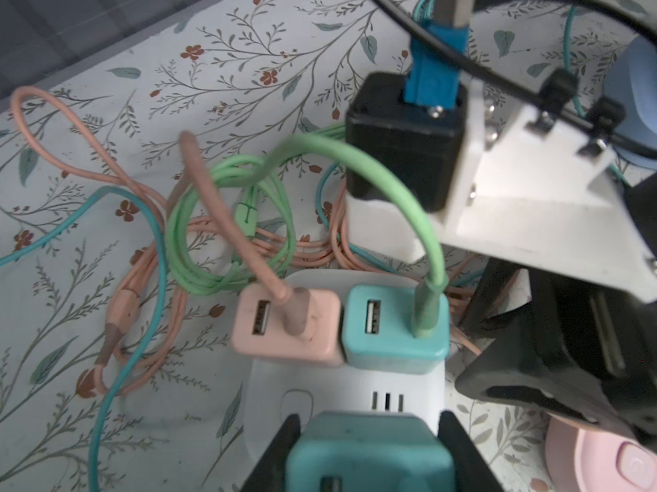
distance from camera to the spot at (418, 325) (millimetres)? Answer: approximately 100 mm
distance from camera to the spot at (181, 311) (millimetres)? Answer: approximately 189 mm
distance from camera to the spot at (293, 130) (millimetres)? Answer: approximately 250 mm
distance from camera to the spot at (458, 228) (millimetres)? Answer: approximately 85 mm
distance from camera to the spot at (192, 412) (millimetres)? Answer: approximately 187 mm
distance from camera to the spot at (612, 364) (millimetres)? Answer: approximately 69 mm
